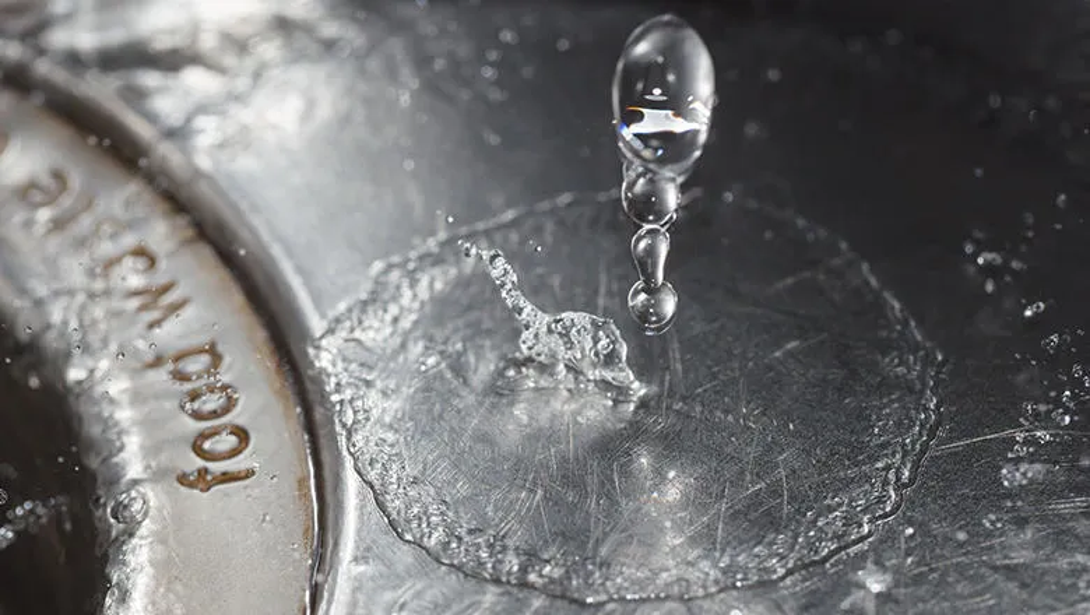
Work out how far the water splash seen at (x=660, y=445) is from the chain of water droplets seen at (x=658, y=147). [cm] Format: JSON
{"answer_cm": 2.3}
longest dimension the chain of water droplets
[cm] Format: JSON
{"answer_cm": 2.5}
how wide would u say the chain of water droplets is
[cm] Format: JSON
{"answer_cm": 0.7}
Longest visible extent of the water splash seen at (x=660, y=445) (cm)? Format: JSON
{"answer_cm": 4.5}
